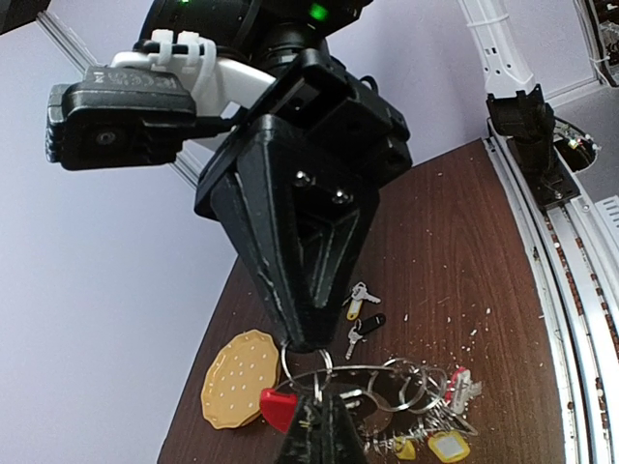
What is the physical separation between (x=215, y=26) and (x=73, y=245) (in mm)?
628

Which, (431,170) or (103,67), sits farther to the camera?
(431,170)

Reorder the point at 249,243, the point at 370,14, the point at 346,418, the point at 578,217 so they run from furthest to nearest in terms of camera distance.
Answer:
1. the point at 370,14
2. the point at 578,217
3. the point at 249,243
4. the point at 346,418

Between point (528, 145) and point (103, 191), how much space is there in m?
0.850

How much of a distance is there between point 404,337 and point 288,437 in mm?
371

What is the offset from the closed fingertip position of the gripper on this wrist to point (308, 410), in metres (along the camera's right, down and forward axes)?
(-0.004, -0.006, -0.013)

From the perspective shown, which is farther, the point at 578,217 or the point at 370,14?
the point at 370,14

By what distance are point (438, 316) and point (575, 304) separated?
17.9 centimetres

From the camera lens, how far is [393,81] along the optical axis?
57.4 cm

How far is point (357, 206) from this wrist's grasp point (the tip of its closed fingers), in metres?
0.083

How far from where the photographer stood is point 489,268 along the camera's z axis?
0.394 meters

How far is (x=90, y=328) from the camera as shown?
53.0 centimetres

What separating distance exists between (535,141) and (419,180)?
27.0 cm

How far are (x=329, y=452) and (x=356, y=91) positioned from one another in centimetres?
12.2

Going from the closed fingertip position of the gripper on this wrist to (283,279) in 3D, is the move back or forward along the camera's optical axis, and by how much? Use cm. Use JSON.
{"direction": "forward", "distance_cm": 1.8}

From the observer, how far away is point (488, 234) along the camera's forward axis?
430 mm

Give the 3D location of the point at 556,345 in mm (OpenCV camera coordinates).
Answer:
(255, 112, 273)

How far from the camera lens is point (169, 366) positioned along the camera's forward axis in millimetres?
642

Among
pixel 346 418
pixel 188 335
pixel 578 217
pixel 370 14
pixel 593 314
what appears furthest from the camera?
pixel 188 335

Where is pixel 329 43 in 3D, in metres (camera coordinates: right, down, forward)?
(0.020, -0.379, 0.543)

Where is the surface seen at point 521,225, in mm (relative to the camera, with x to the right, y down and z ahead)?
(289, -23, 403)

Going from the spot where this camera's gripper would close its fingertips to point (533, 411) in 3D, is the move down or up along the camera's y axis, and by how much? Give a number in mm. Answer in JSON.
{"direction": "down", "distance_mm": 117}

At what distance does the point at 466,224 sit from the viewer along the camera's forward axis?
0.472m

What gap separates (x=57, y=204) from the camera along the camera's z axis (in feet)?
1.779

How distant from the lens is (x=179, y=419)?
22.55 inches

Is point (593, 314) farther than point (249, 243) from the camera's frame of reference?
Yes

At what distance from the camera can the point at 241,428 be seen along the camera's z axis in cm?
46.5
